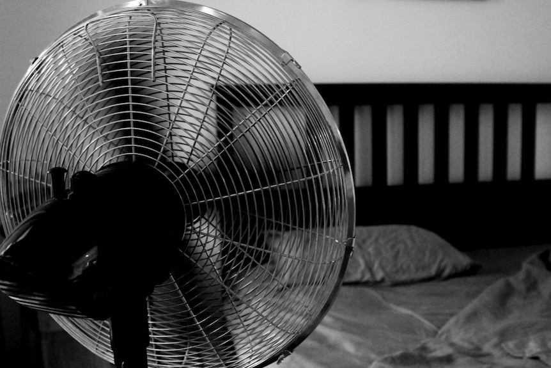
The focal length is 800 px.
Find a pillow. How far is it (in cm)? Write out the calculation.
Pixel: (402, 255)
Edge pixels: (352, 255), (472, 262)
Size in pixels = √((472 - 352)² + (262 - 255)²) = 120 px
Actual size ≈ 38.8 cm
Distance = focal length · actual size / size in pixels = 800 · 38.8 / 120 = 258.7 cm
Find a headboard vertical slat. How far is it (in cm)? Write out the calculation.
Pixel: (379, 144)
Edge pixels: (379, 104), (380, 185)
Size in pixels = √((380 - 379)² + (185 - 104)²) = 81 px
Actual size ≈ 29.8 cm
Distance = focal length · actual size / size in pixels = 800 · 29.8 / 81 = 294.3 cm
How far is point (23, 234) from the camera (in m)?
1.40
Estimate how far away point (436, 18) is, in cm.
300.6
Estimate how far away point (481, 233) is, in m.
3.07
